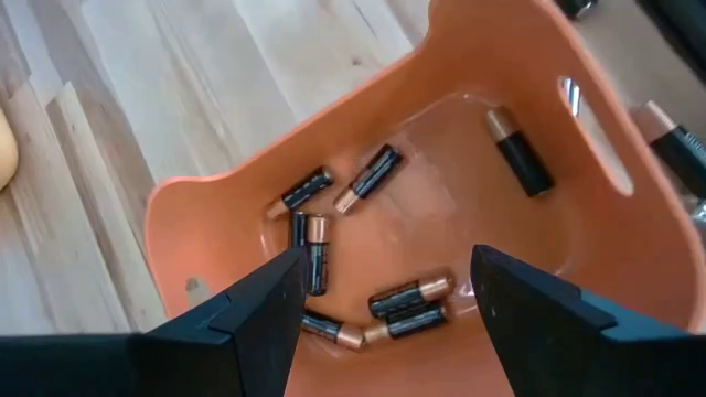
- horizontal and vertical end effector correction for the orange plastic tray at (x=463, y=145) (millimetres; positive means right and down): [+47, -14]
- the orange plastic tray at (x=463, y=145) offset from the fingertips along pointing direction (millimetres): 99
